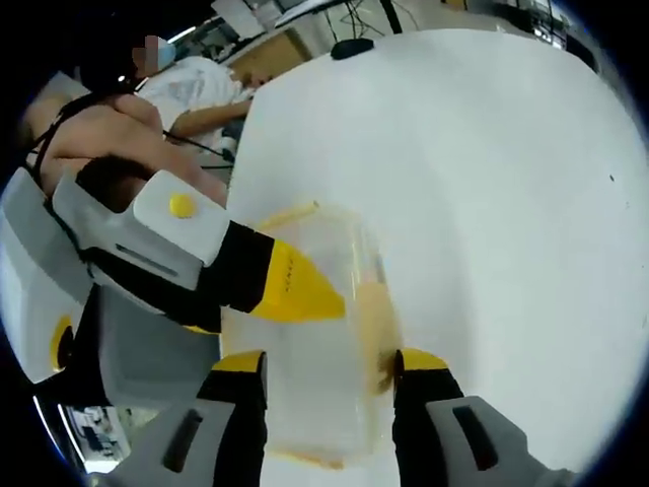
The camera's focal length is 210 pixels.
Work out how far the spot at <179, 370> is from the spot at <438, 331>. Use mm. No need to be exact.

Around 324mm

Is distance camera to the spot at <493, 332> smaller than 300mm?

Yes

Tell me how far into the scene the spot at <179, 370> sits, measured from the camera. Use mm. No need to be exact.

Around 214mm

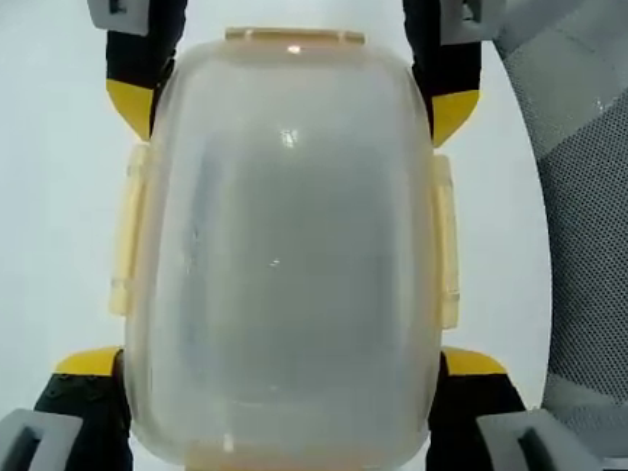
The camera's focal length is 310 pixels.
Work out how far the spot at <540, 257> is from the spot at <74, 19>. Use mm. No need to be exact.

Around 502mm

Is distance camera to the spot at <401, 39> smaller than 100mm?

No

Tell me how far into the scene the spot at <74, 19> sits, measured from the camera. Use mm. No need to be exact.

Around 201mm

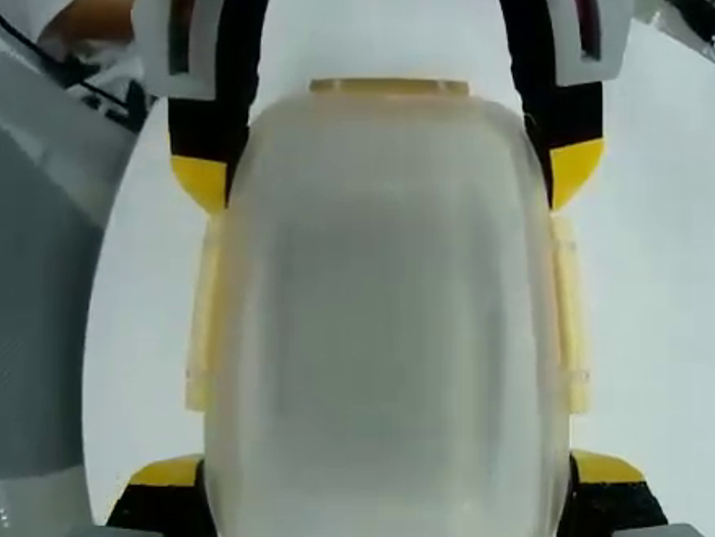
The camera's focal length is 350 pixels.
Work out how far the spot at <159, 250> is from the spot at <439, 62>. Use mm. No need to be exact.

Around 236mm

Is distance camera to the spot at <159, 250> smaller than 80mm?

No

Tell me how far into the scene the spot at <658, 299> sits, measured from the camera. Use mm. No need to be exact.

Around 156mm

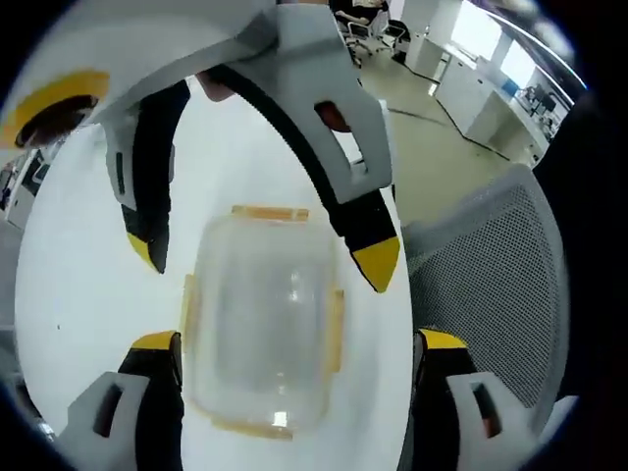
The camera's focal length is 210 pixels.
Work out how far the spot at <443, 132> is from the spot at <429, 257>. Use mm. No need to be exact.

Around 2027mm

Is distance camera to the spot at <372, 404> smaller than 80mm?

No

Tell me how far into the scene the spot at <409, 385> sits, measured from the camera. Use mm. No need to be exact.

Around 173mm

